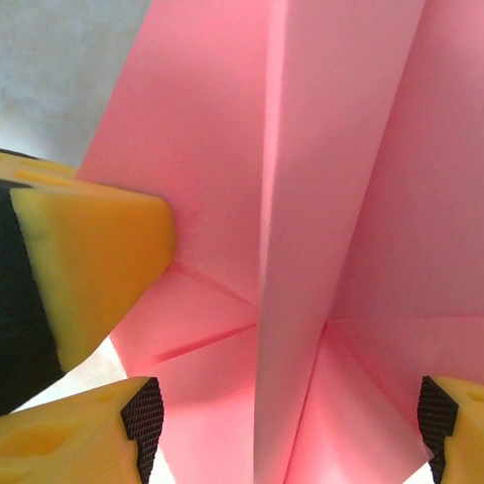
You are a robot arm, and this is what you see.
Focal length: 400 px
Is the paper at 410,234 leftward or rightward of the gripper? Right
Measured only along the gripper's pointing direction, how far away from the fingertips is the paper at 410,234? 16 mm
